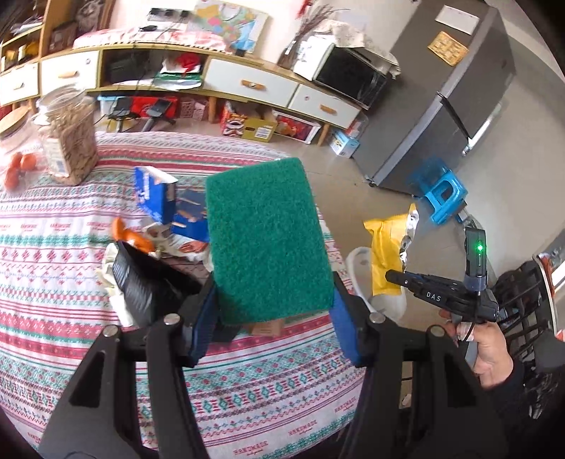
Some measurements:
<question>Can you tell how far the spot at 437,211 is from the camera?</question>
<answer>166.9 cm</answer>
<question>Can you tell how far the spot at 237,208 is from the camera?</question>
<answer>11.2 cm</answer>
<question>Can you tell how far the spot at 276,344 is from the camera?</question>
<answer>24.9 cm</answer>
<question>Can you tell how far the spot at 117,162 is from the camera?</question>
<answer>28.7 cm</answer>
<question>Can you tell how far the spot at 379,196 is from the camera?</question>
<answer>138.8 cm</answer>
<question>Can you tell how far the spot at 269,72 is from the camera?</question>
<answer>86.4 cm</answer>
